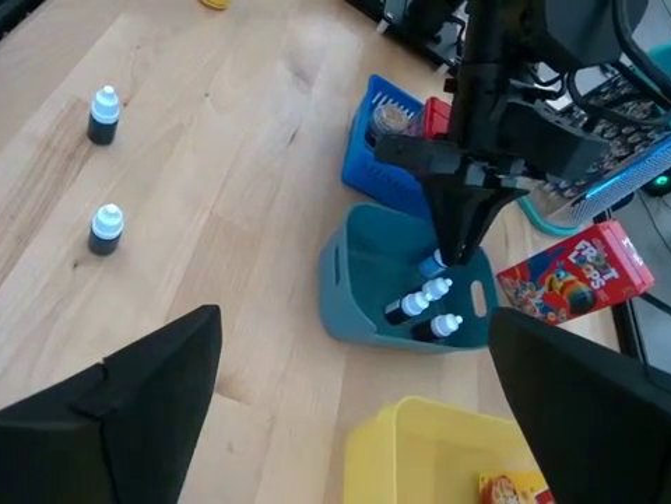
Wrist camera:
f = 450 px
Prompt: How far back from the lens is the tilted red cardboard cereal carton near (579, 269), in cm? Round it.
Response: 44 centimeters.

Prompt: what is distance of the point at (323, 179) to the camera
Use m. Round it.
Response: 0.44 meters.

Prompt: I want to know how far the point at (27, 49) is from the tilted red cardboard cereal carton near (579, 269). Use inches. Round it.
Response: 20 inches.

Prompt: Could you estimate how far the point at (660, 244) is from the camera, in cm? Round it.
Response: 300 centimeters.

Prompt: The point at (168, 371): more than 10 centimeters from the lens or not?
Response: No.

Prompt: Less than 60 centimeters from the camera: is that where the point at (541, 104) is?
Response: Yes.

